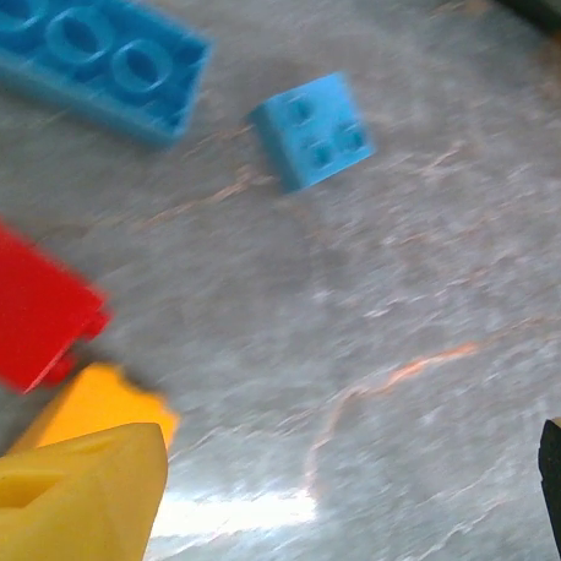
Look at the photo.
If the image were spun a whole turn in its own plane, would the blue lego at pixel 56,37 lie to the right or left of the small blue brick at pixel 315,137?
left
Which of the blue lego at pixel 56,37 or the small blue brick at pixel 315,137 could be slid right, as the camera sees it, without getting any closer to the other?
the small blue brick
